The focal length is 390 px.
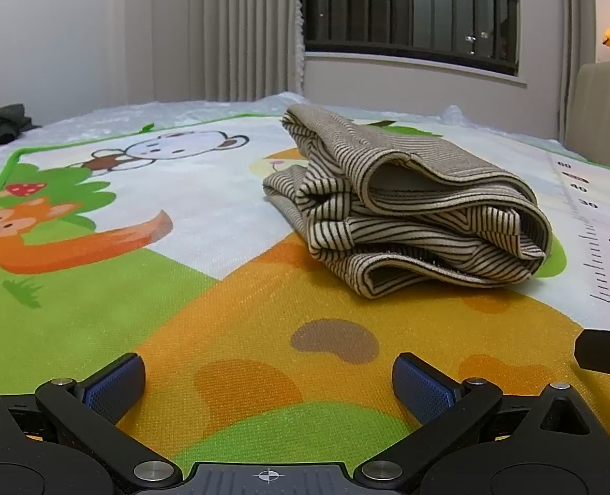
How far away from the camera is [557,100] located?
1.719 m

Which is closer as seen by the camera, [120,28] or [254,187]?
[254,187]

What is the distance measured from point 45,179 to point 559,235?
582 mm

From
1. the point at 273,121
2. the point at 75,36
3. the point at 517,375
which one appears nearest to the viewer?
the point at 517,375

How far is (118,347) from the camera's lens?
0.157 m

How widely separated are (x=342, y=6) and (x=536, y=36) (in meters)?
1.189

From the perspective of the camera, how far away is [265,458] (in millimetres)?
115

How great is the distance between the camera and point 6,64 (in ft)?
3.567

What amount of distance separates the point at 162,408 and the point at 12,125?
117.5 cm

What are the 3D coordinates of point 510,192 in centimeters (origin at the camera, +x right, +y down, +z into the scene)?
(12.7, -3.4, 21.2)

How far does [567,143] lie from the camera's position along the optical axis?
1.128 metres

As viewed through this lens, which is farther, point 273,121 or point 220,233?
point 273,121

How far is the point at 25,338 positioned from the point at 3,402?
0.332 feet

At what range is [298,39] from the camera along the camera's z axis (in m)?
2.052

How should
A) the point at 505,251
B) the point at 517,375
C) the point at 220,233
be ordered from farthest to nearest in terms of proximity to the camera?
the point at 220,233, the point at 505,251, the point at 517,375

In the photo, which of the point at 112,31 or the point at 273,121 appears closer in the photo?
the point at 273,121

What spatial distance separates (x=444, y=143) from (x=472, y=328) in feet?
0.545

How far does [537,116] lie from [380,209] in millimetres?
2191

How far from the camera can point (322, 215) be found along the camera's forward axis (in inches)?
8.54

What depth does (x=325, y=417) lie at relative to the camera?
132 mm

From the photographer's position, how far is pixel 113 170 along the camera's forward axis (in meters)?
0.439

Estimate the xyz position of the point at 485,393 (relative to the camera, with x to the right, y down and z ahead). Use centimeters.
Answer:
(4.7, 3.7, 8.6)

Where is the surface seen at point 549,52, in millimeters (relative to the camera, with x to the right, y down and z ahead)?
(1388, -1093, 1637)
